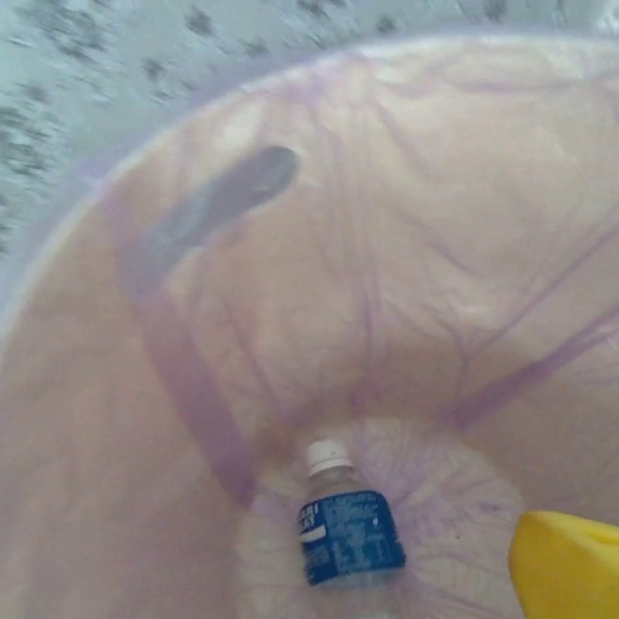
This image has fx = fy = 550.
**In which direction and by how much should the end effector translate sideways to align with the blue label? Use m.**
right 0.073 m

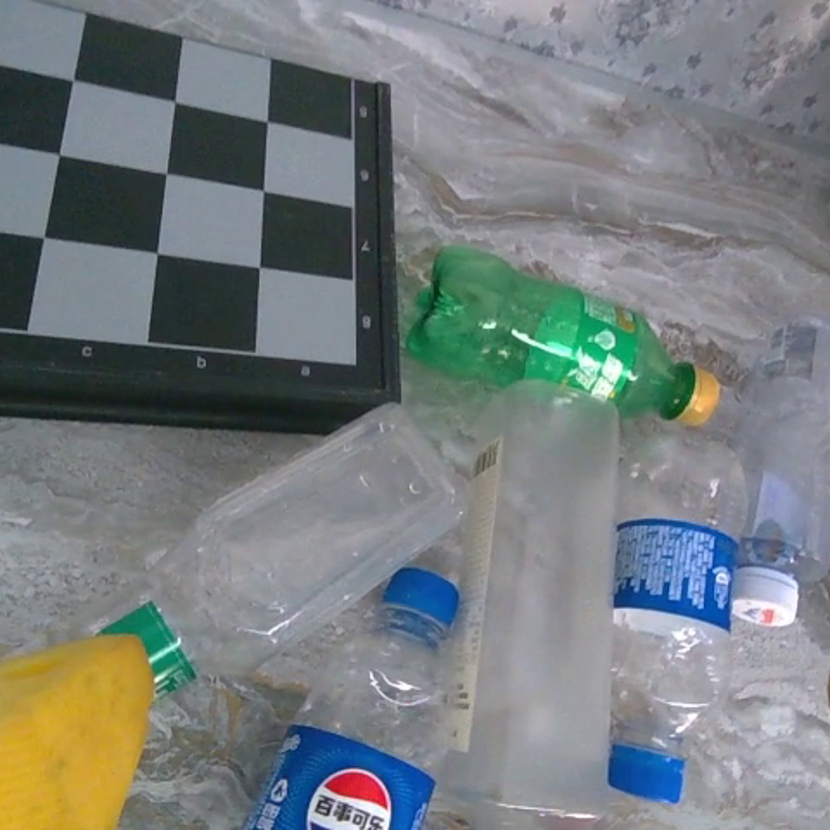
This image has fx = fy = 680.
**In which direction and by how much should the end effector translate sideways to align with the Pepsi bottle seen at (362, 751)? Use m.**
left 0.040 m

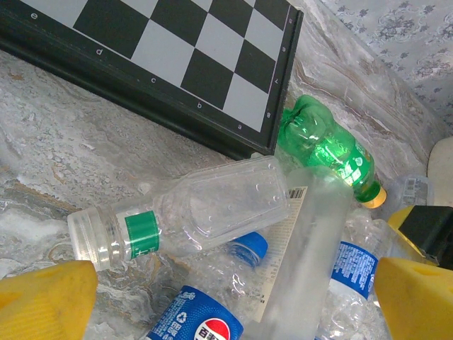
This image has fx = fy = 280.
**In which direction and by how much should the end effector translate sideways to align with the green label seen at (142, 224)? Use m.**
left 0.058 m

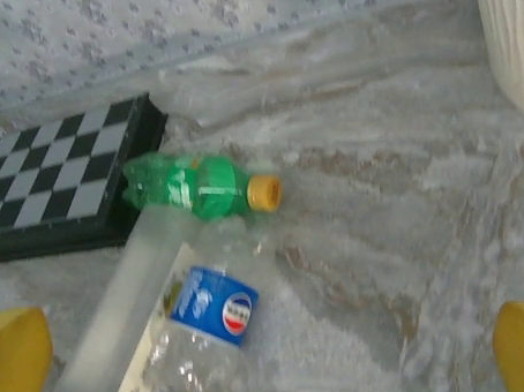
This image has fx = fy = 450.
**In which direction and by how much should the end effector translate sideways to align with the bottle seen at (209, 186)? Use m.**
left 0.050 m

